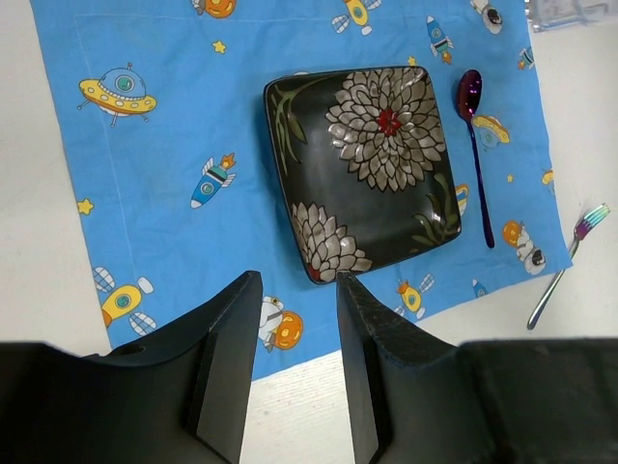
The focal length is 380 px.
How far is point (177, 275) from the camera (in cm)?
32.2
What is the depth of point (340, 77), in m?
0.361
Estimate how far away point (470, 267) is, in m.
0.444
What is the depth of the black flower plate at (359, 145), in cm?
36.8
